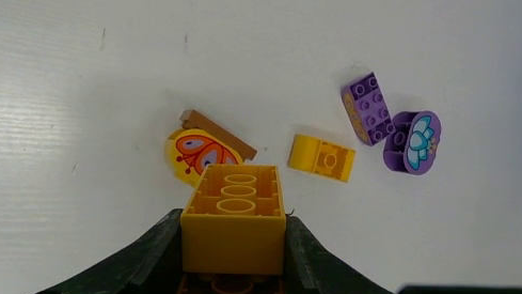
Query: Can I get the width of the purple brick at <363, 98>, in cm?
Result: Roughly 4cm
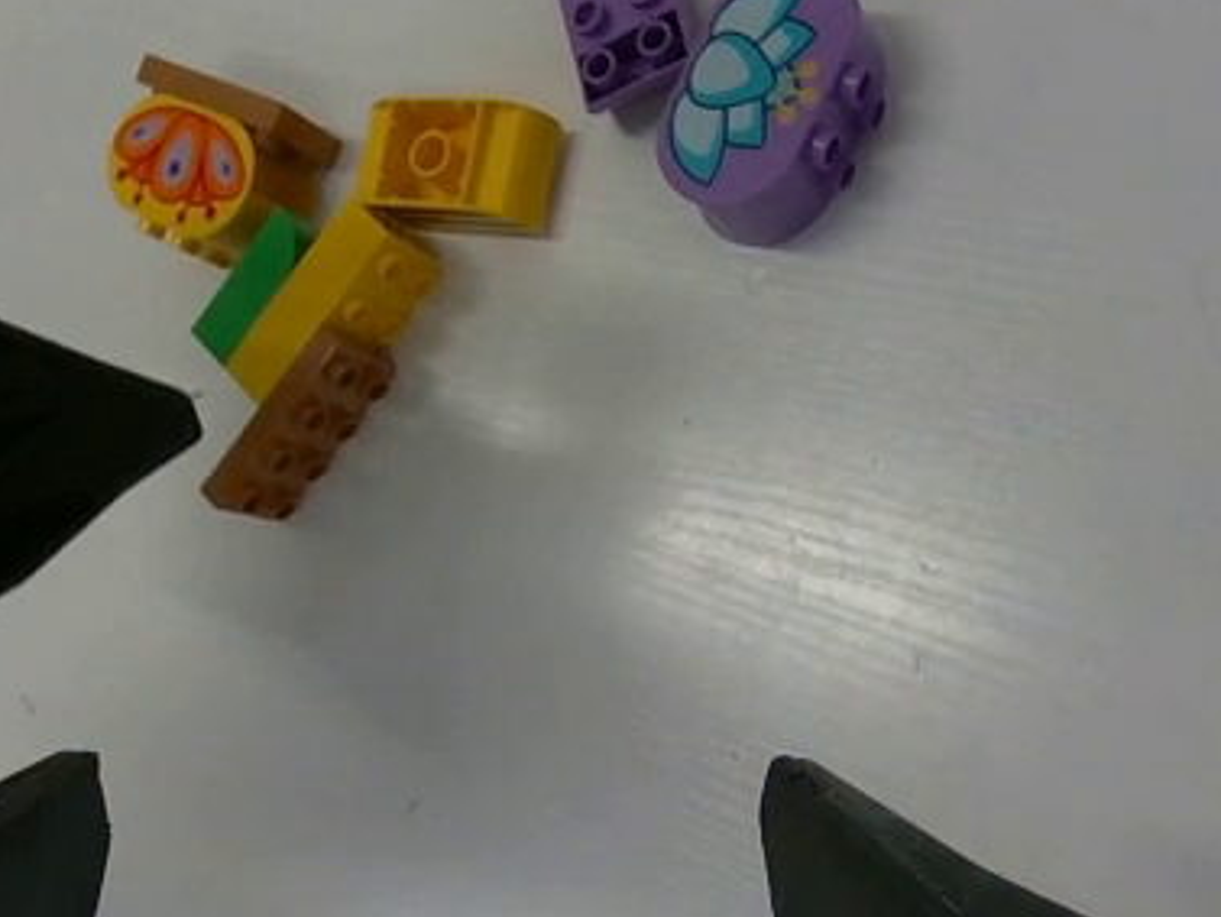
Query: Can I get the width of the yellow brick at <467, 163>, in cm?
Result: Roughly 3cm
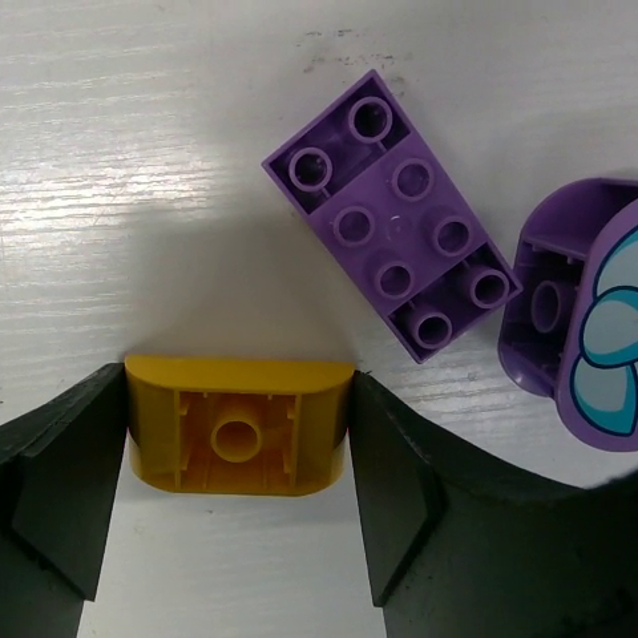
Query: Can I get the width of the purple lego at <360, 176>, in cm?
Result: Roughly 3cm
